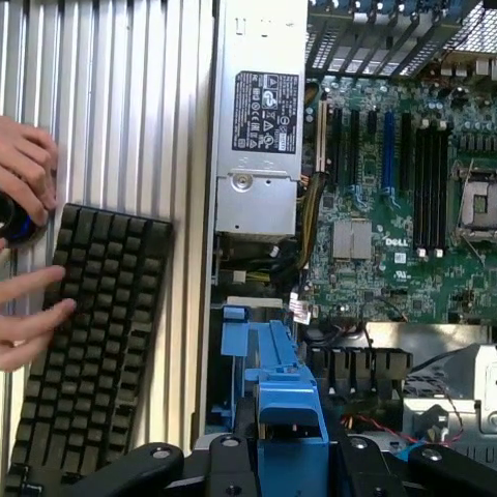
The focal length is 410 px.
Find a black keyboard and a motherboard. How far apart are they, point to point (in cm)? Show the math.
Black keyboard: pixel (81, 390), depth ≈ 44.2 cm
Motherboard: pixel (433, 228), depth ≈ 47.9 cm
Offset in the image plane ≈ 43.9 cm
Depth offset = 47.9 - 44.2 = 3.7 cm
Distance = √(offset in the image plane² + depth offset²) = √(43.9² + 3.7²) = 44.1 cm
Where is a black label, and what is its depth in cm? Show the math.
Location: (265, 97)
Opposite edges: (263, 151), (267, 73)
Apparent size = √((267 - 263)² + (151 - 73)²) = 78 px
Physical size ≈ 6.3 cm
Distance = focal length × physical size / apparent size = 410 × 6.3 / 78 = 33.1 cm
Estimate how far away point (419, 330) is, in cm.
49.0
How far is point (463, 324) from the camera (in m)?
0.481
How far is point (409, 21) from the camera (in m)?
0.380
